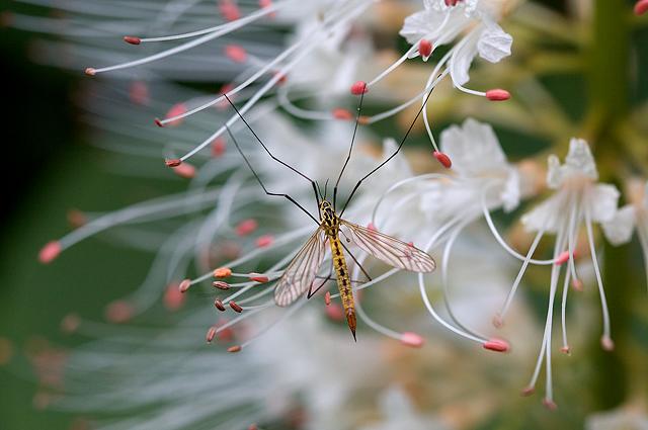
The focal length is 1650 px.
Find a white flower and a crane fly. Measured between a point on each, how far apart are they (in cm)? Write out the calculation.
White flower: pixel (566, 228), depth ~ 21.7 cm
Crane fly: pixel (332, 235), depth ~ 21.9 cm
Gap across the image ~ 3.1 cm
Depth gap = 21.9 - 21.7 = 0.2 cm
Total distance = sqrt(gap across the image**2 + depth gap**2) = sqrt(3.1**2 + 0.2**2) = 3.1 cm
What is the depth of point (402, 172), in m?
0.221
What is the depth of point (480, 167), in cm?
21.7
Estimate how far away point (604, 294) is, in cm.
23.5
